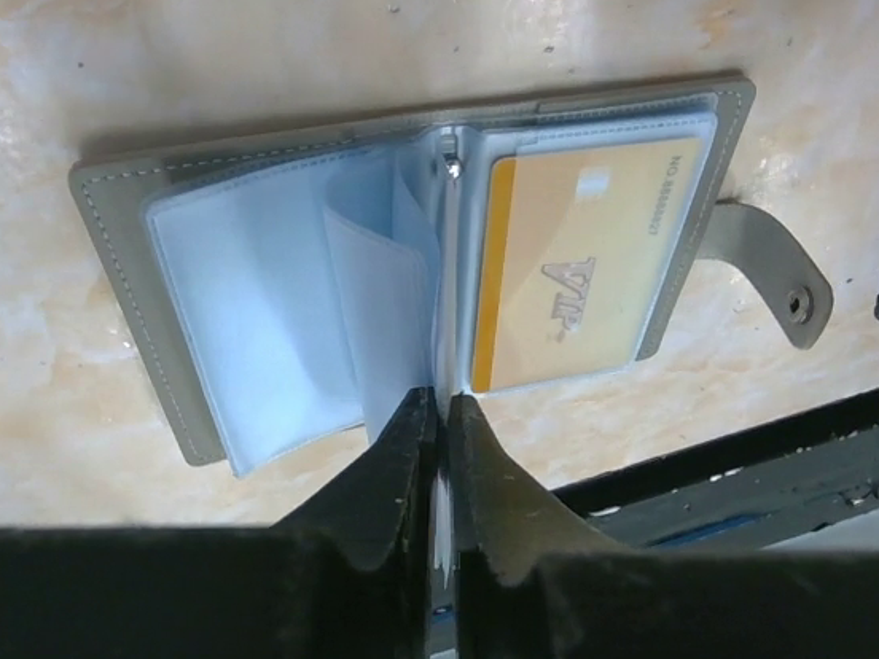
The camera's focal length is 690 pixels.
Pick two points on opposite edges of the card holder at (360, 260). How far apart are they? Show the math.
True size ≈ 16.1 cm
Opposite edges: (129, 323), (703, 231)
Apparent size = √((703 − 129)² + (323 − 231)²) = 581 px
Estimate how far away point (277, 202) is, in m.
0.157
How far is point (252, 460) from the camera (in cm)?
21.1
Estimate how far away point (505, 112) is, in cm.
15.9
